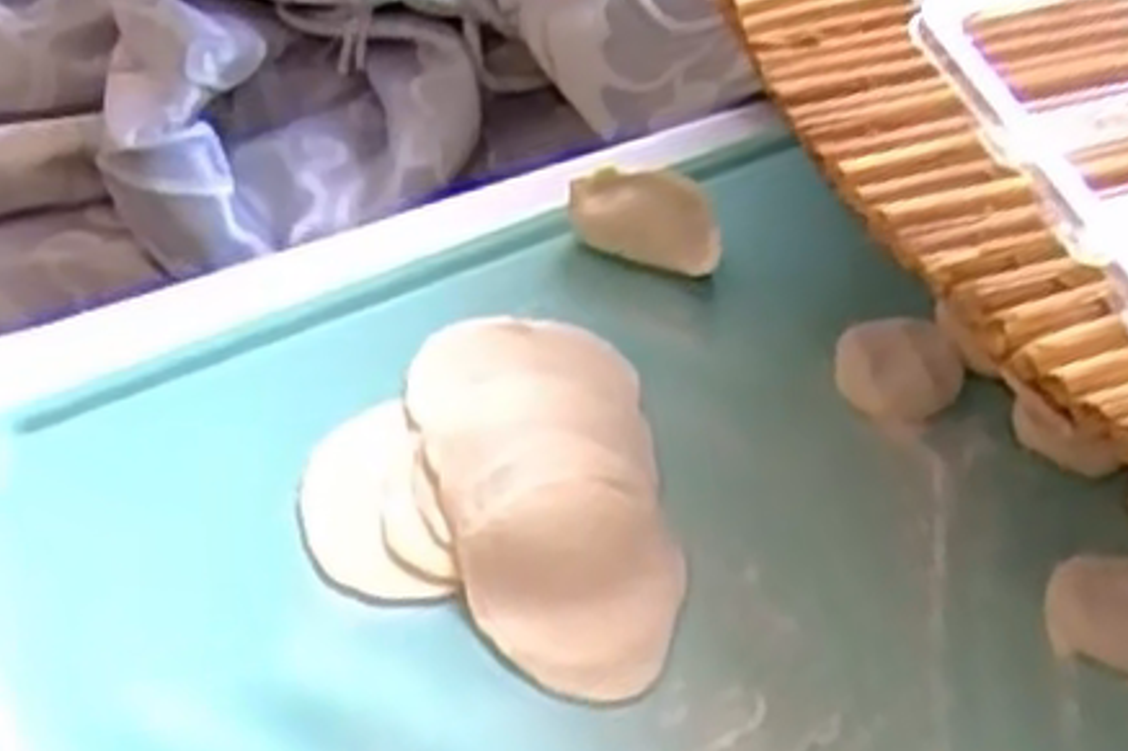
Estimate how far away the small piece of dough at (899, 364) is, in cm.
54.2
